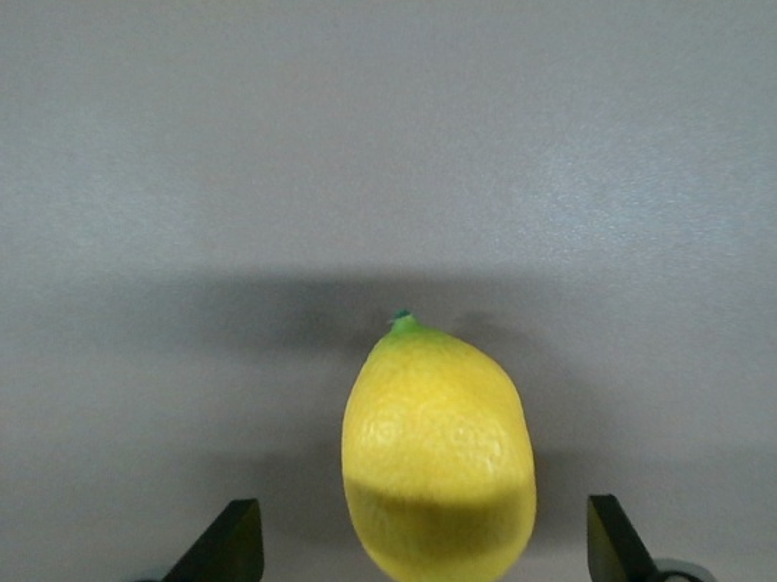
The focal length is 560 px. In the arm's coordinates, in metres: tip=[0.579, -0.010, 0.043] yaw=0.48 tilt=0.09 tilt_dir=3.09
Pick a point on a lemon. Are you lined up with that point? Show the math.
Lemon: at (436, 458)
Where the gripper would land: (425, 505)
Offset right in the picture ≈ 0.005 m
Offset up in the picture ≈ 0.018 m
Picture right, in the arm's axes = (cos(yaw), sin(yaw)) = (cos(0.48), sin(0.48)) = (0.887, 0.462)
Picture up, in the arm's axes = (-sin(yaw), cos(yaw)) = (-0.462, 0.887)
Move = offset right × picture right + offset up × picture up = 0.005 × (0.887, 0.462) + 0.018 × (-0.462, 0.887) = (-0.004, 0.018) m
New position = tip + move = (0.579, -0.010) + (-0.004, 0.018) = (0.575, 0.008) m
Length of the move = √((-0.004)² + 0.018²) = 0.018 m
Lined up (within 0.02 m)? 0.018 < 0.02, so yes
